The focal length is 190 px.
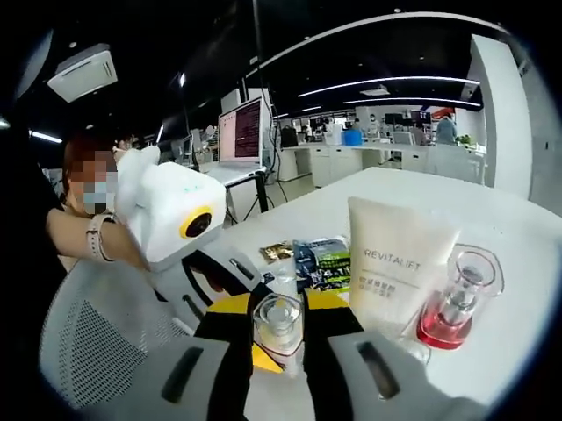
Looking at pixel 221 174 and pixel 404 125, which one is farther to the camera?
pixel 404 125

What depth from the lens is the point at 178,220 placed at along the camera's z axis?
0.10 m

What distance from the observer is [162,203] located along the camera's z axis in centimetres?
9.1

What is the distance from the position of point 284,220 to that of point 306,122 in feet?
15.78

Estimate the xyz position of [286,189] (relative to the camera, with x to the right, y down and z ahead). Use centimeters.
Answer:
(12.9, -37.0, 328.2)

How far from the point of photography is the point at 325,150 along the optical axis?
8.935 feet

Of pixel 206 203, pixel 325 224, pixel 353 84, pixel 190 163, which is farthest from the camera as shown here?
pixel 353 84

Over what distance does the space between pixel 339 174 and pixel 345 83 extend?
3008mm

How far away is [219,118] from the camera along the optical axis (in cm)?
73.9

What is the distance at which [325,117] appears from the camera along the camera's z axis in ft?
14.88

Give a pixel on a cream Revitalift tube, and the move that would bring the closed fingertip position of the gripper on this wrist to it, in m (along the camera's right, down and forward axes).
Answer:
(395, 272), offset (0.048, -0.024, -0.051)

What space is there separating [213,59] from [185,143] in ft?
3.39

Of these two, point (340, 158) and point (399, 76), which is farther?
point (399, 76)

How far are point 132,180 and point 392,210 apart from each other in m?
0.14

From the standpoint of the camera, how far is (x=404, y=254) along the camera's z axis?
2.84 inches

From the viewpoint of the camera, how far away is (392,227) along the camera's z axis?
0.07 meters

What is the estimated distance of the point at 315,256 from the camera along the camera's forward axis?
1.113 feet

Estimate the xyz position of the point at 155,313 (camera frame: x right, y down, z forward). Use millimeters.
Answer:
(-207, 174, 222)

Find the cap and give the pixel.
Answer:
[279,323]
